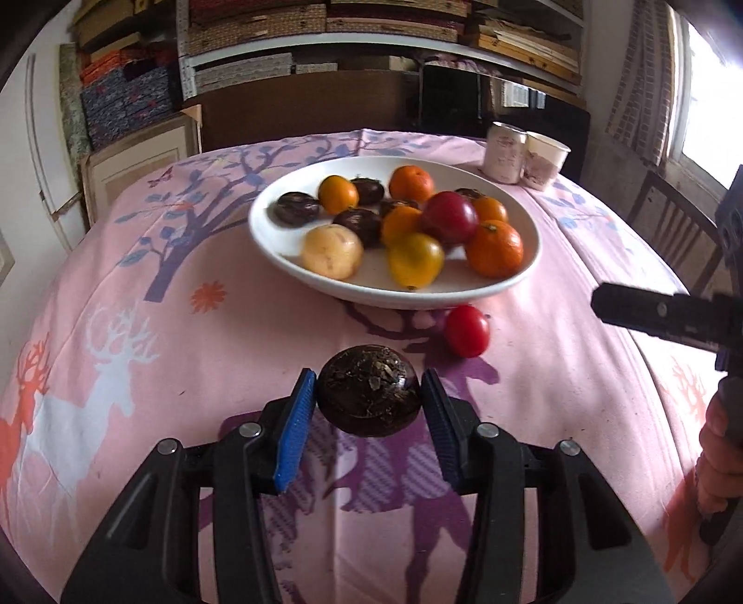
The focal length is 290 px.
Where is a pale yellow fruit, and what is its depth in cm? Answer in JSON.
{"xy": [331, 250], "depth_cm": 17.6}
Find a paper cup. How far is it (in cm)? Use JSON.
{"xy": [545, 154], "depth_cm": 31.9}
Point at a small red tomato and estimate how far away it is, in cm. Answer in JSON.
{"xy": [465, 330], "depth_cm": 15.6}
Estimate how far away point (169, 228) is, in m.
0.27
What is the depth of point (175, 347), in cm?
16.3
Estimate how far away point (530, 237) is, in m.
0.21
